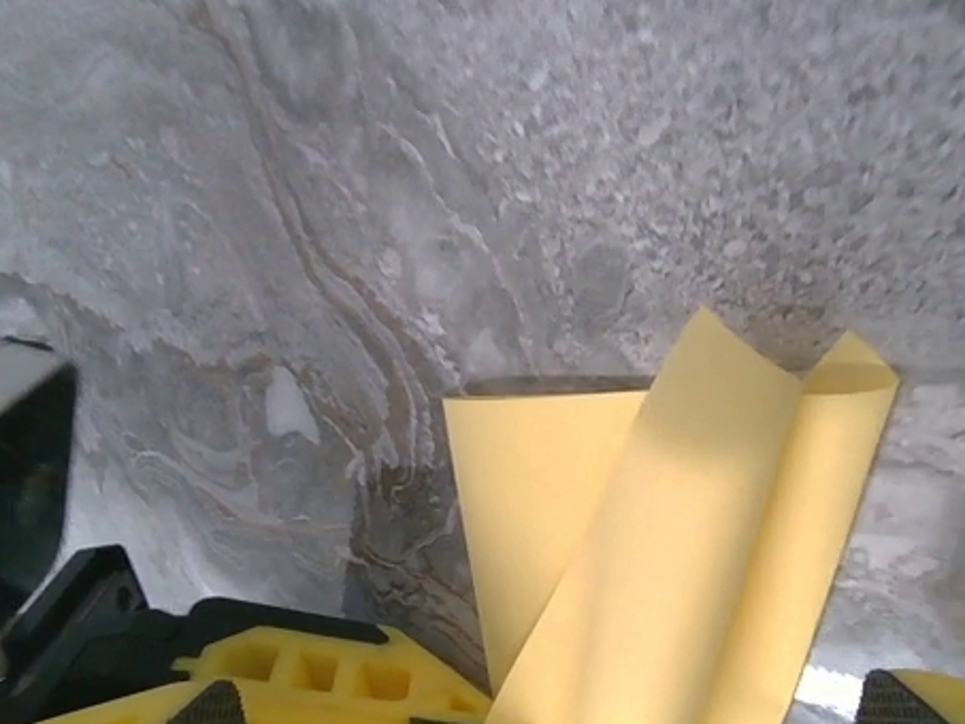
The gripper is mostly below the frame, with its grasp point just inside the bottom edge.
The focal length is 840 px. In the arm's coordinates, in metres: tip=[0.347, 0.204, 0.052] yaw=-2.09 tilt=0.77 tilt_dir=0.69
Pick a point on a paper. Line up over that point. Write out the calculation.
Paper: pixel (678, 516)
Where the gripper would land: (697, 622)
Gap right in the image ≈ -0.003 m
Gap up in the image ≈ 0.015 m
Image right, in the arm's axes = (cos(yaw), sin(yaw)) = (cos(-2.09), sin(-2.09)) = (-0.496, -0.868)
Image up, in the arm's axes = (-sin(yaw), cos(yaw)) = (0.868, -0.496)
Move = gap right × image right + gap up × image up = -0.003 × (-0.496, -0.868) + 0.015 × (0.868, -0.496) = (0.015, -0.005) m
Goal = tip + move = (0.347, 0.204) + (0.015, -0.005) = (0.362, 0.199) m
Length of the move = √(0.015² + (-0.005)²) = 0.016 m
Lined up before the move (within 0.02 m)? 0.016 < 0.02, so yes
